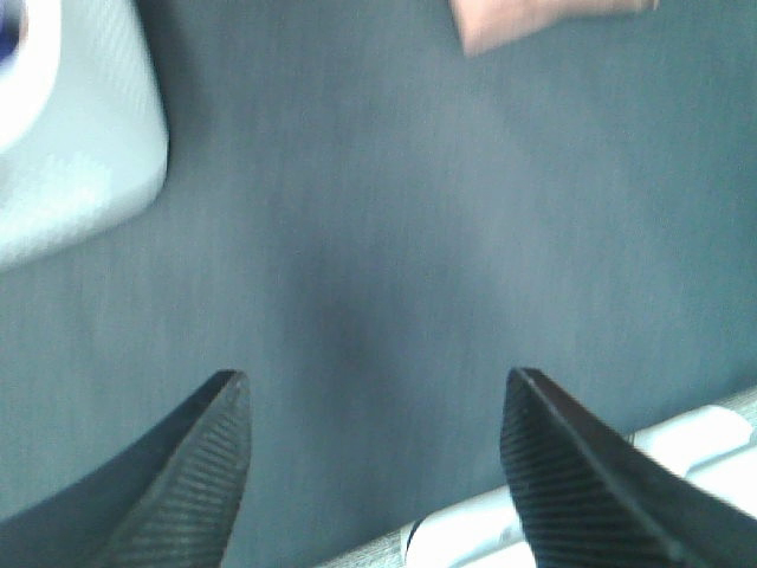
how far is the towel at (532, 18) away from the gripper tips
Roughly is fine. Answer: Approx. 16 inches
